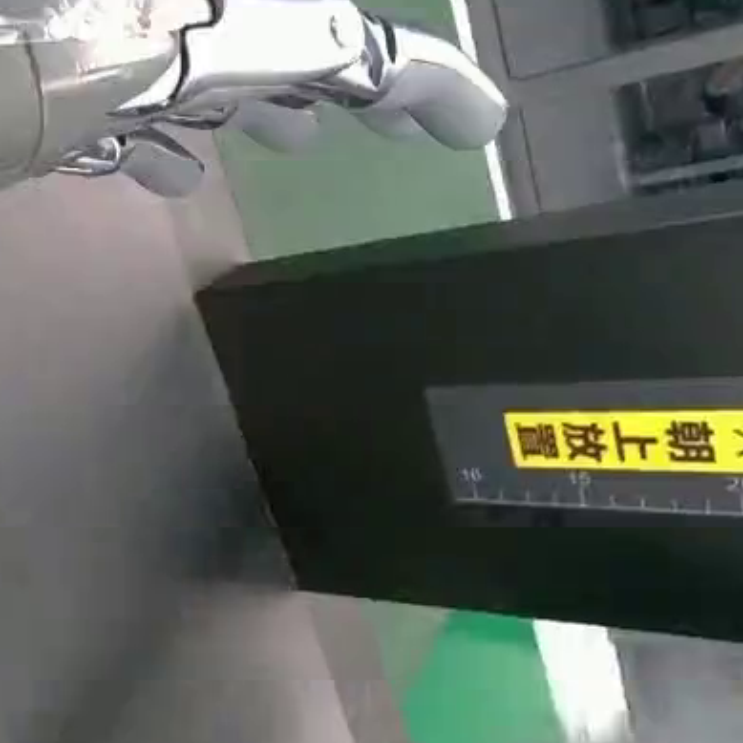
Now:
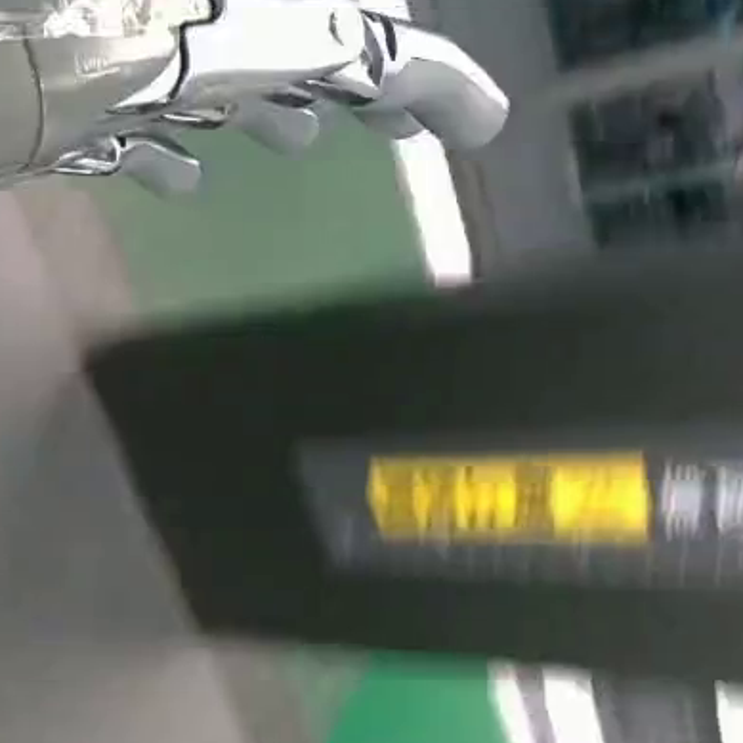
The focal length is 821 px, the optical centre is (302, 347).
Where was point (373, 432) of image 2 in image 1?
[508, 373]
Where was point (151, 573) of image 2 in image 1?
[249, 519]
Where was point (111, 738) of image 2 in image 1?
[210, 681]
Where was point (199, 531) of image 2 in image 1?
[304, 477]
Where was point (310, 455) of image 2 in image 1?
[434, 397]
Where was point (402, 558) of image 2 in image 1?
[525, 506]
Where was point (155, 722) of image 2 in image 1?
[250, 669]
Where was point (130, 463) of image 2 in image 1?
[235, 405]
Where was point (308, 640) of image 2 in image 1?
[412, 591]
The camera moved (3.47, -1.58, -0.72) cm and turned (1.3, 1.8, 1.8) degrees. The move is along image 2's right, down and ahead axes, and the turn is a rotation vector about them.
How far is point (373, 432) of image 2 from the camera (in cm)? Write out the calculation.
Same point in image 1: (508, 373)
Lens distortion: small
Without the rotation = (508, 373) rotated by (-1.3, -1.8, -1.8) degrees = (482, 385)
Shift in x = 482 - 373 = 109 px
Pixels from centre = 482 - 302 = 180 px
Depth = (focal length * move right - pixels from centre * move ahead) / shift = (821 * 3.47 - 180 * (-0.72)) / 109 = (2848.87 - (-129.6)) / 109 = 2978.47 / 109 = 27.3 cm
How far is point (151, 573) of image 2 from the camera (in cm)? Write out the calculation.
Same point in image 1: (249, 519)
Lens distortion: small
Without the rotation = (249, 519) rotated by (-1.3, -1.8, -1.8) degrees = (228, 541)
Shift in x = 228 - 151 = 77 px
Pixels from centre = 228 - 302 = -74 px
Depth = (focal length * move right - pixels from centre * move ahead) / shift = (821 * 3.47 - (-74) * (-0.72)) / 77 = (2848.87 - 53.28) / 77 = 2795.59 / 77 = 36.3 cm
